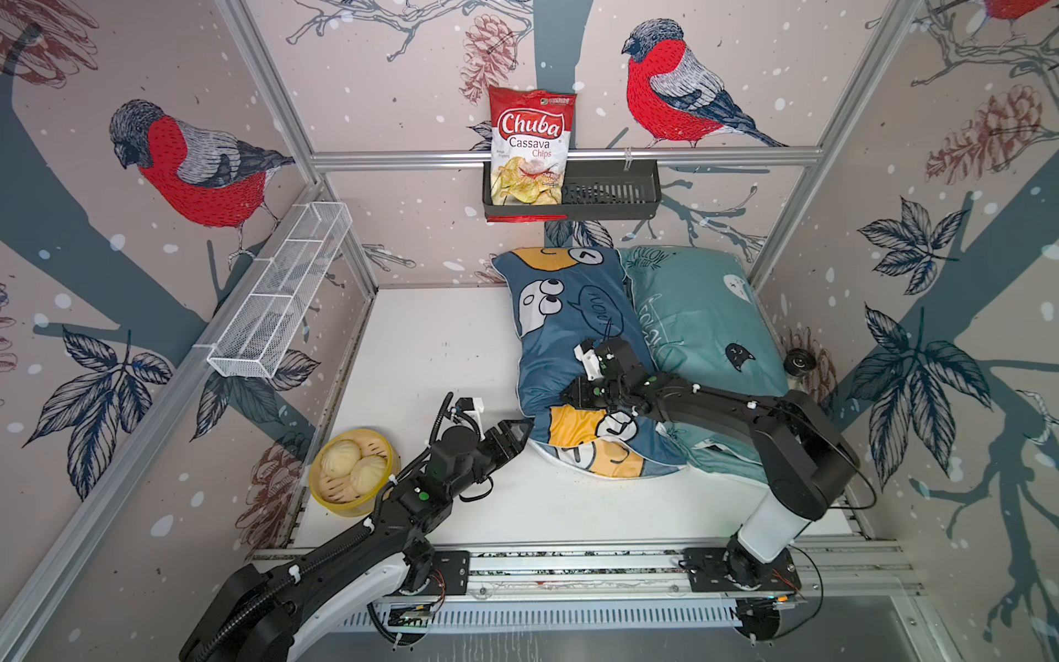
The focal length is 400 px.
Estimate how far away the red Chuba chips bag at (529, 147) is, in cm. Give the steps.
Endpoints: (525, 205), (533, 89)
Actual size: about 23.8 cm
Size in the image = sqrt((533 - 525)^2 + (205 - 89)^2) = 116 px
Depth = focal length * actual size / size in the image = 400 * 23.8 / 116 = 82.1 cm
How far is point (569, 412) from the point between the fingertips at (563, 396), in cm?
4.5
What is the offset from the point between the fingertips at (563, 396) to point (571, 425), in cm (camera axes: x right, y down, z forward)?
1.5, 5.3, -4.1
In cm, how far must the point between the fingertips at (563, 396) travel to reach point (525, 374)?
10.4
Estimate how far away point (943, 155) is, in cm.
66.1
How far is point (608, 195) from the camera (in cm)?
108.2
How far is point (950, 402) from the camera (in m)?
0.662
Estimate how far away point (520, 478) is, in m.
0.865
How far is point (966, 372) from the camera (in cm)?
63.2
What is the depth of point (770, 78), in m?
0.849
